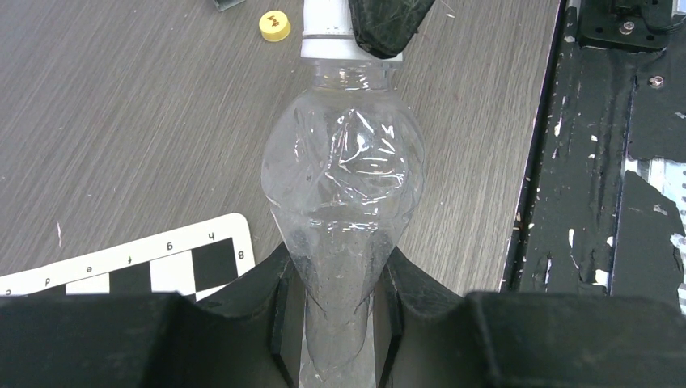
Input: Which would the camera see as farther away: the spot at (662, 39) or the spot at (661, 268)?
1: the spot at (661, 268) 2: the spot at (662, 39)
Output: 2
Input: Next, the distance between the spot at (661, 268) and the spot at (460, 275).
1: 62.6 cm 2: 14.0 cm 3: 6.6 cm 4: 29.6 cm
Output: 2
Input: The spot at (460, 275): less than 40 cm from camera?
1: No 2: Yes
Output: 2
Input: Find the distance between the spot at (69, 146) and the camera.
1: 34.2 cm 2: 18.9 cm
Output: 1
